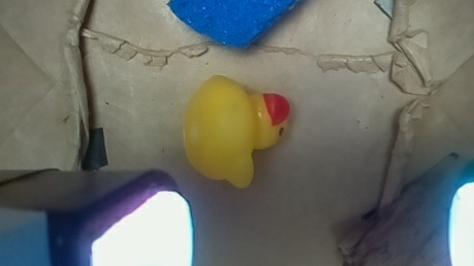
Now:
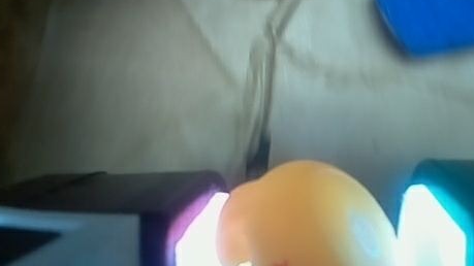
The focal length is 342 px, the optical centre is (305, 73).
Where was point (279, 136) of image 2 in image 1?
[109, 124]
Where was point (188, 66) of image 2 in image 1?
[5, 71]
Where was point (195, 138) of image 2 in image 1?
[29, 141]
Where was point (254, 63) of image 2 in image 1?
[67, 55]
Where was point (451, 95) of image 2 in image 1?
[271, 50]
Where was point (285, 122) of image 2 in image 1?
[112, 108]
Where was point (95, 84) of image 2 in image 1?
out of view
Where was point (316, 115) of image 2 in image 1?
[141, 96]
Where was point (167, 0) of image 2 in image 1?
out of view
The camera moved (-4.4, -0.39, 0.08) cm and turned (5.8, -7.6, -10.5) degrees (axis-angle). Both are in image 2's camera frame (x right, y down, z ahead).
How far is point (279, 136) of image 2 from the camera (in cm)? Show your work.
Match in image 1: (109, 124)
Lens distortion: too large to triangulate
Depth ≈ 11.5 cm
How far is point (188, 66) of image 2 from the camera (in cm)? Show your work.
Match in image 1: (5, 71)
Lens distortion: too large to triangulate
Depth ≈ 11.8 cm
